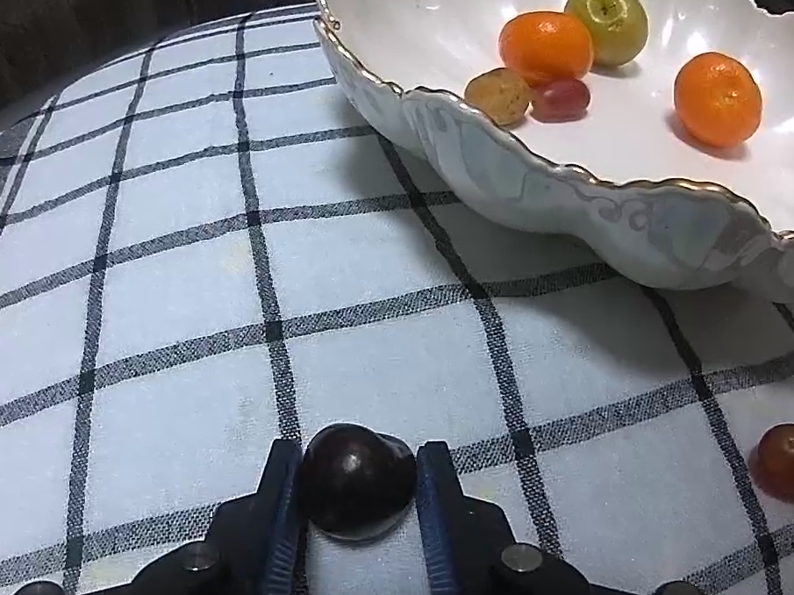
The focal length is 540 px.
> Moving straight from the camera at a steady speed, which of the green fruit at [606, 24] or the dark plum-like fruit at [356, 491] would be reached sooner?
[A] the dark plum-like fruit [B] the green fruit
[A] the dark plum-like fruit
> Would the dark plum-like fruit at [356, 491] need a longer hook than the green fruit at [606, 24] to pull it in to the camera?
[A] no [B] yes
[A] no
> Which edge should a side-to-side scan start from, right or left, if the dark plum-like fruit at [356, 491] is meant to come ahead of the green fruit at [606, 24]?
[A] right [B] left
[B] left
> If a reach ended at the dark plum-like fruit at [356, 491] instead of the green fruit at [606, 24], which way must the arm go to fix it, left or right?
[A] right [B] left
[A] right
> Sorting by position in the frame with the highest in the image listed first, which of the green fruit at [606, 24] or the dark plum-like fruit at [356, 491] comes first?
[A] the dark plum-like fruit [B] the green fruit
[B] the green fruit
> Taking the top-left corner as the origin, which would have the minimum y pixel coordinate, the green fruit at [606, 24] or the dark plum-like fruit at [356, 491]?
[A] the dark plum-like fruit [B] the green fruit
[B] the green fruit
